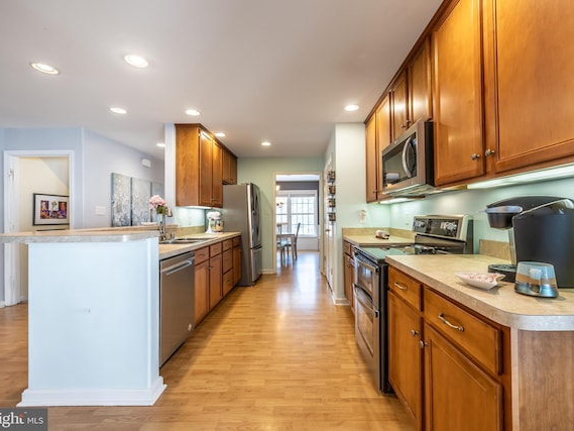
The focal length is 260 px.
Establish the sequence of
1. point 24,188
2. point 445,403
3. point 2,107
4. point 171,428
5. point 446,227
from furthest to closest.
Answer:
point 24,188 → point 2,107 → point 446,227 → point 171,428 → point 445,403

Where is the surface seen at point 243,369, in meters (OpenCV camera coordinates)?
(-0.31, 1.15, 1.95)

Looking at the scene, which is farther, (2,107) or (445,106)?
(2,107)

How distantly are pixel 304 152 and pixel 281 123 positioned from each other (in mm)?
1603

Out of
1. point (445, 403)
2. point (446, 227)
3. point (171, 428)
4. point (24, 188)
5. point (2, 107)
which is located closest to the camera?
point (445, 403)

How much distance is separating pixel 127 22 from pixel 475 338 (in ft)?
7.73

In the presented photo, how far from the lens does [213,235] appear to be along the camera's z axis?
3.78 meters

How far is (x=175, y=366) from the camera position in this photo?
2.03 metres

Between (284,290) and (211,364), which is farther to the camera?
(284,290)

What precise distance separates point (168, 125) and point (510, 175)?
354 centimetres

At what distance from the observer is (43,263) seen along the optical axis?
169 cm

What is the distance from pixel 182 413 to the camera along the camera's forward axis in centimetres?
156

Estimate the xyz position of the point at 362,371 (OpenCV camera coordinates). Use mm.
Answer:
(558, 1140, 1863)

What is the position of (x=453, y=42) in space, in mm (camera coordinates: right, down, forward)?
(914, -943, 1370)

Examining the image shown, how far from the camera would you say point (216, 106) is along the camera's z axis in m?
2.83

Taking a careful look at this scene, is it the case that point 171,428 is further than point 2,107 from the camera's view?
No

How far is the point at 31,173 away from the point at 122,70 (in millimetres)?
2980

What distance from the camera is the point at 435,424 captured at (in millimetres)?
1045

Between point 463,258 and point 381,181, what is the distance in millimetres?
1271

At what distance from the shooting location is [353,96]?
2525mm

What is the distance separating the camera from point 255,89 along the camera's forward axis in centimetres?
242

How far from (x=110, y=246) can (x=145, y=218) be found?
11.9ft

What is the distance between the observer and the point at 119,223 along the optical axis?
13.8 feet
